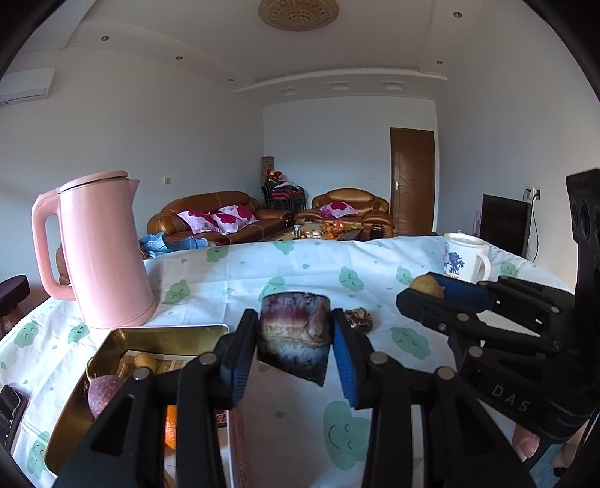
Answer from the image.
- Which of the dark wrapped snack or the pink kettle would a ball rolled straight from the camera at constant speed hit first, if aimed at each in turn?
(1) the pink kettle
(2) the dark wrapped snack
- (2)
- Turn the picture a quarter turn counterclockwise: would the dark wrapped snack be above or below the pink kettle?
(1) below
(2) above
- (2)
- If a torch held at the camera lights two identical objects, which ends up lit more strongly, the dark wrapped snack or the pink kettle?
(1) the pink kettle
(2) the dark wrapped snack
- (2)
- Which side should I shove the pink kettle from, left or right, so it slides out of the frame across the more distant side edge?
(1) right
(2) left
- (2)
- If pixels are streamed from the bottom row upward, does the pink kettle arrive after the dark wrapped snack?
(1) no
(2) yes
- (2)
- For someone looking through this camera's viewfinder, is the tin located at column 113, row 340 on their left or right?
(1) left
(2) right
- (1)
